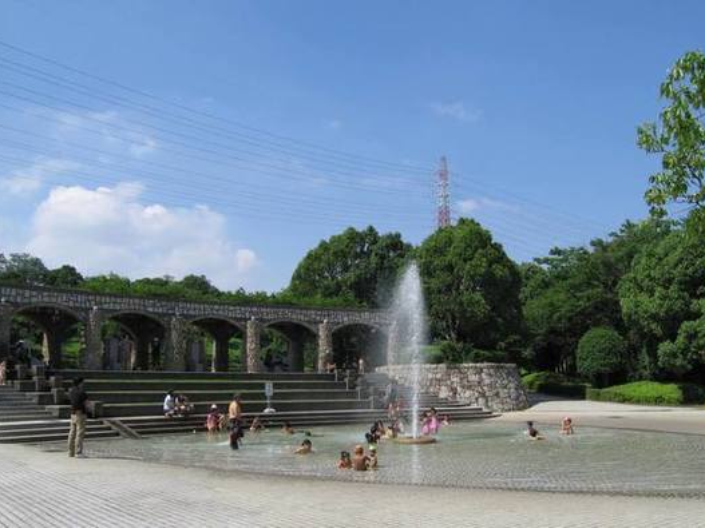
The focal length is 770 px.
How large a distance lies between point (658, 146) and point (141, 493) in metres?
7.66

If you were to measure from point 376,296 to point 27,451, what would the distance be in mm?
45965

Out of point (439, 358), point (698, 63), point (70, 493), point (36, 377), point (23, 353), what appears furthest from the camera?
point (439, 358)

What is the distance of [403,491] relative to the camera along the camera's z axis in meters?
10.2

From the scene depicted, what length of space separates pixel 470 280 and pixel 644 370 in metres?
12.1

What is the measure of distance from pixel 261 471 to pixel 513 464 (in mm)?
5171

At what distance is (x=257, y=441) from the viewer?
67.9ft

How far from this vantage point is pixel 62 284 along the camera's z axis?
230ft

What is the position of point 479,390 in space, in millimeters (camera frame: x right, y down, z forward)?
(5949, 5948, 35817)

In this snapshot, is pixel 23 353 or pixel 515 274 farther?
pixel 515 274

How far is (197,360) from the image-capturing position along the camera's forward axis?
44208mm

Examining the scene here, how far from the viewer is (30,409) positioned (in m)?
22.6

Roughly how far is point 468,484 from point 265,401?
55.8 feet

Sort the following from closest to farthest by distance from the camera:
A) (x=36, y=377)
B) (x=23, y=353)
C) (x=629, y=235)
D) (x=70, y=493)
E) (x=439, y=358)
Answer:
(x=70, y=493) < (x=36, y=377) < (x=23, y=353) < (x=439, y=358) < (x=629, y=235)

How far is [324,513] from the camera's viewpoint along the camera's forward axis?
26.9 ft

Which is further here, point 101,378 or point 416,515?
point 101,378

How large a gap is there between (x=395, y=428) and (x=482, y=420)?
34.5ft

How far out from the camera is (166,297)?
38.3 metres

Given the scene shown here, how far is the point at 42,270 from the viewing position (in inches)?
3148

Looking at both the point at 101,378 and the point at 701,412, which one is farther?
the point at 701,412

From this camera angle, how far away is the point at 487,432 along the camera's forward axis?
25.1 m

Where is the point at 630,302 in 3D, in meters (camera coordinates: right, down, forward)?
(15.49, 2.16, 42.48)

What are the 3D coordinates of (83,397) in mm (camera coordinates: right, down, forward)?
(-5249, 2613, 15069)
